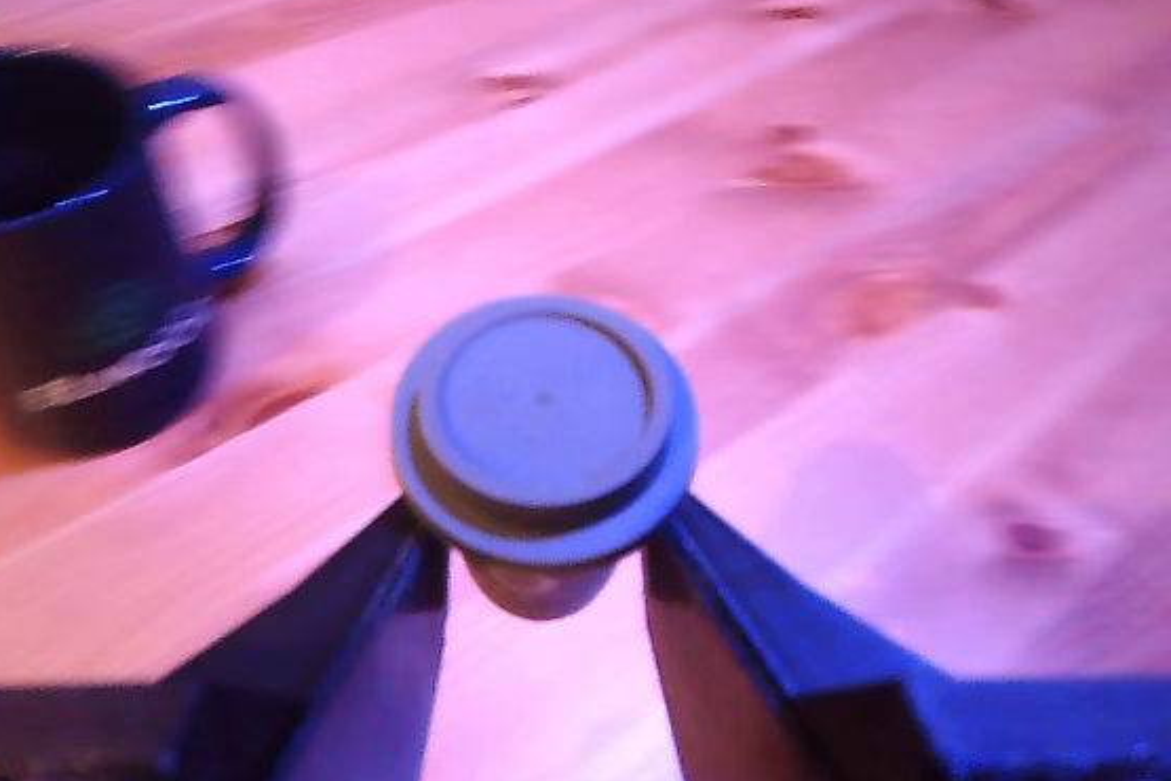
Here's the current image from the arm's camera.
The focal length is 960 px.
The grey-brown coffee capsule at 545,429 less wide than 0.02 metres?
No
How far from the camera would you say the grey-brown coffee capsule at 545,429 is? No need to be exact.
Approx. 0.10 metres
